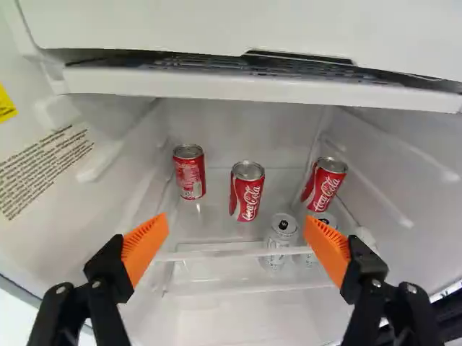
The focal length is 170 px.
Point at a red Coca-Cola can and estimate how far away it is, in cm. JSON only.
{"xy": [247, 173], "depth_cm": 27.7}
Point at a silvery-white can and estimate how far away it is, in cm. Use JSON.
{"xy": [283, 233], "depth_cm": 33.0}
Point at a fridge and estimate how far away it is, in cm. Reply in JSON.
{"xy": [281, 86], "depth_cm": 13.0}
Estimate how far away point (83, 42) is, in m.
0.10
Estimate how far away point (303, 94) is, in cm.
13.6
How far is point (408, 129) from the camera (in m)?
0.24
